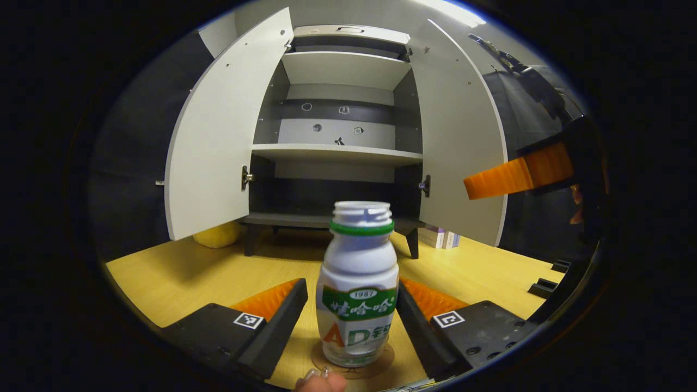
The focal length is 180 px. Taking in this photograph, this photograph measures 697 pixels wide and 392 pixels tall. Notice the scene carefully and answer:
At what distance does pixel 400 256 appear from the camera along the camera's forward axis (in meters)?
0.51

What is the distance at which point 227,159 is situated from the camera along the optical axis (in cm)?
28.5

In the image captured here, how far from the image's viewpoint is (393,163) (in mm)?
555

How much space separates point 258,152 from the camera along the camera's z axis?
0.41 metres

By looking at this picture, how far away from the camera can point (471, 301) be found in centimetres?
23.5

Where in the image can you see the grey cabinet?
[337,155]

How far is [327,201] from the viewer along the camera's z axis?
67.2 centimetres

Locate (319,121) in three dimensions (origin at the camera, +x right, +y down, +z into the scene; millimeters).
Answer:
(-117, -374, 660)

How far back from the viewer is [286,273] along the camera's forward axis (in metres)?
0.36

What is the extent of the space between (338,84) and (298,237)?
31.25 inches

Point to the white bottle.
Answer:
[359,288]

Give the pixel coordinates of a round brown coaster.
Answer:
[385, 359]

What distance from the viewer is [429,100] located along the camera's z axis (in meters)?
0.38

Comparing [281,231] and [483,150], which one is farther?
[281,231]

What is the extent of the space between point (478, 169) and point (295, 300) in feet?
1.13

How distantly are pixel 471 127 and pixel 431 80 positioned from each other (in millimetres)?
239

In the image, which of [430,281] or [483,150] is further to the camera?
[430,281]

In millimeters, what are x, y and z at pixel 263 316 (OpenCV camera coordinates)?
(-52, 82, 75)

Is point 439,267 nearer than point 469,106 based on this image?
No

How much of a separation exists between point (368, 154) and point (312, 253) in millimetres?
369
